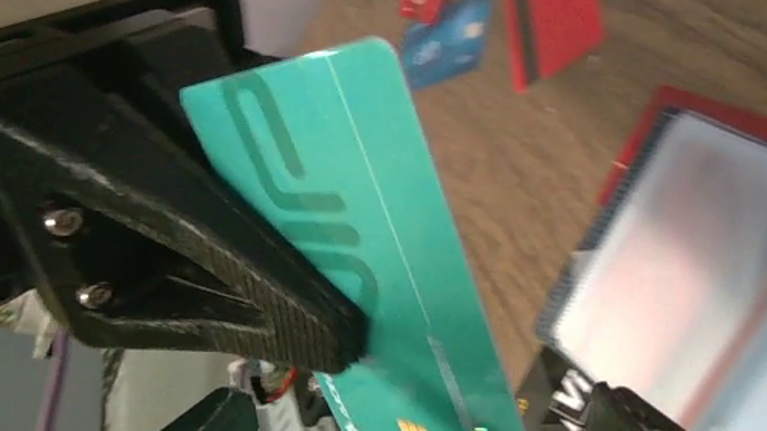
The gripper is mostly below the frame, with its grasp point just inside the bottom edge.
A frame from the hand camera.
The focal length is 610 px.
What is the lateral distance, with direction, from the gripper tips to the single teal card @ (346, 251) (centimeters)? left: 1.2 cm
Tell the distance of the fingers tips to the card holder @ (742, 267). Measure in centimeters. 13.0 cm
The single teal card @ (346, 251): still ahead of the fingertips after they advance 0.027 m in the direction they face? no
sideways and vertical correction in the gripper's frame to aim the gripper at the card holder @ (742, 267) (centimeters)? right: 9.6 cm and down: 2.2 cm
